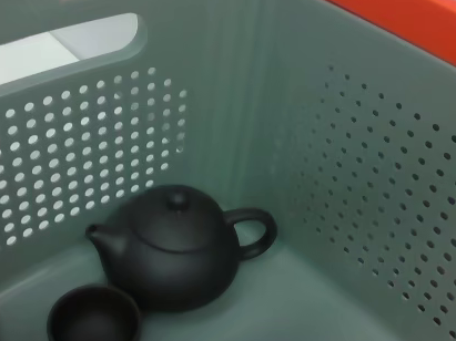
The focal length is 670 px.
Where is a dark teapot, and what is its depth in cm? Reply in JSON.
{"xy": [169, 249], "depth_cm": 35.9}
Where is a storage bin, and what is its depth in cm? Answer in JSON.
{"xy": [295, 81], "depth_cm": 36.4}
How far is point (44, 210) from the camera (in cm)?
37.9
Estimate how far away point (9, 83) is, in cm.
32.9
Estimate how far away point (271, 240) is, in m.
0.416
